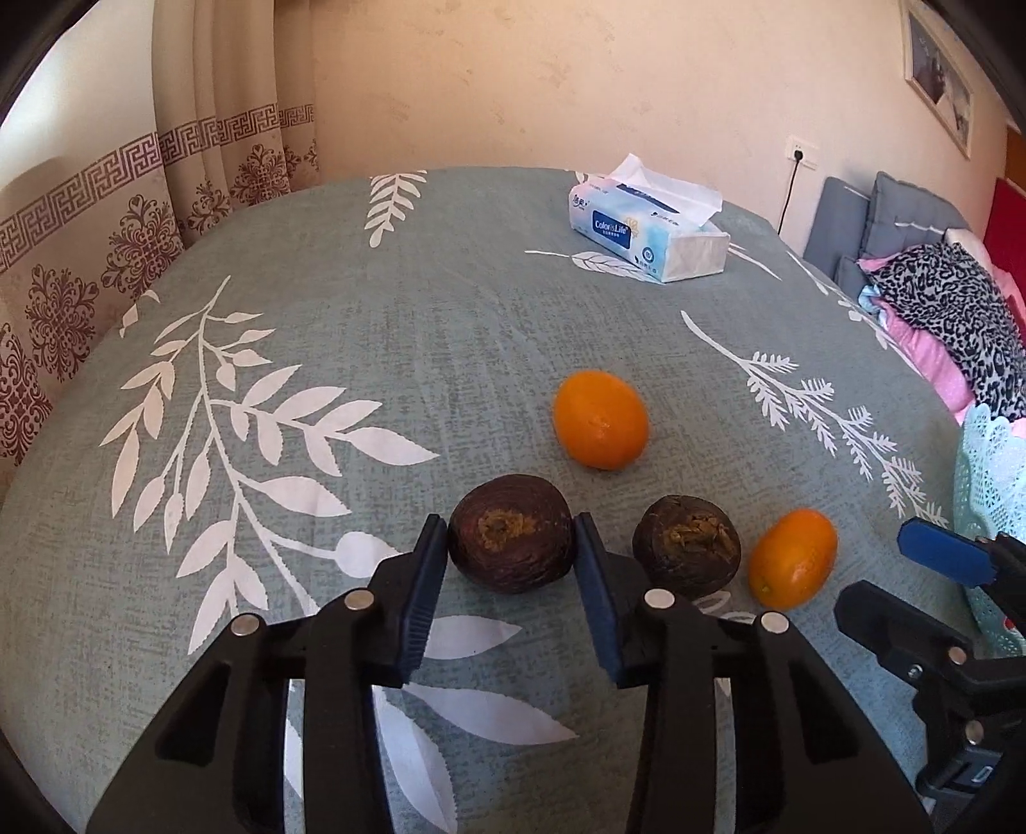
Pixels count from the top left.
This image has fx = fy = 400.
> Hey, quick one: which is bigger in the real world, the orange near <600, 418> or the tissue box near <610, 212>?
the tissue box
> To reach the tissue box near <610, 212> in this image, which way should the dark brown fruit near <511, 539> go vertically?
up
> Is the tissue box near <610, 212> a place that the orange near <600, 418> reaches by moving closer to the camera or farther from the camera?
farther
